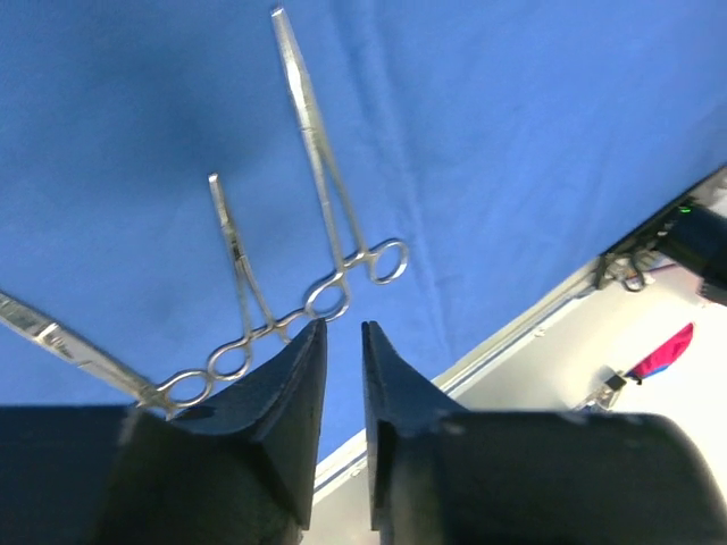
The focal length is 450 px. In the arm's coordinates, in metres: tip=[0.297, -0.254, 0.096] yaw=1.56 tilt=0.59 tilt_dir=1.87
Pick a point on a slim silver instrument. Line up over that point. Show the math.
Slim silver instrument: at (297, 74)
Spot straight below the gripper: (259, 220)
Offset right in the picture ≈ 0.022 m
Offset up in the picture ≈ 0.059 m
Picture right, in the arm's axes = (cos(yaw), sin(yaw)) = (cos(1.56), sin(1.56)) = (0.011, 1.000)
Picture up, in the arm's axes = (-sin(yaw), cos(yaw)) = (-1.000, 0.011)
Move = offset right × picture right + offset up × picture up = 0.022 × (0.011, 1.000) + 0.059 × (-1.000, 0.011) = (-0.059, 0.023) m
Goal = tip + move = (0.297, -0.254) + (-0.059, 0.023) = (0.238, -0.231) m
Length of the move = √((-0.059)² + 0.023²) = 0.063 m
Already lined up (within 0.02 m)? 0.063 ≥ 0.02, so no
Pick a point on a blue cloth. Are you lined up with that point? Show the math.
Blue cloth: at (508, 133)
Spot straight below the gripper: (259, 220)
Offset right in the picture ≈ 0.147 m
Offset up in the picture ≈ 0.009 m
Picture right, in the arm's axes = (cos(yaw), sin(yaw)) = (cos(1.56), sin(1.56)) = (0.011, 1.000)
Picture up, in the arm's axes = (-sin(yaw), cos(yaw)) = (-1.000, 0.011)
Move = offset right × picture right + offset up × picture up = 0.147 × (0.011, 1.000) + 0.009 × (-1.000, 0.011) = (-0.007, 0.147) m
Goal = tip + move = (0.297, -0.254) + (-0.007, 0.147) = (0.290, -0.107) m
Length of the move = √((-0.007)² + 0.147²) = 0.147 m
Lined up (within 0.02 m)? 0.147 ≥ 0.02, so no
